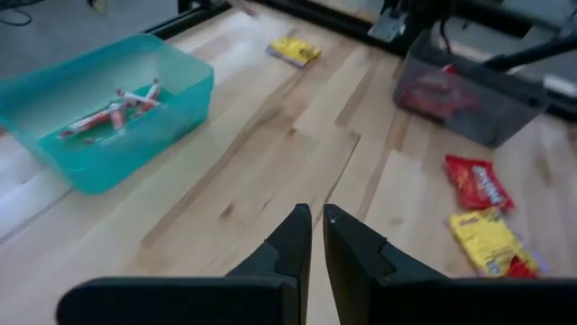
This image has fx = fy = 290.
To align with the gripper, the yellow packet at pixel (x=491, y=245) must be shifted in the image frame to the left.
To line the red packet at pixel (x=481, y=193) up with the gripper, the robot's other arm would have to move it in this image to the left.
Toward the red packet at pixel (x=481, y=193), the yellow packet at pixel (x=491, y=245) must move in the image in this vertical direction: up.
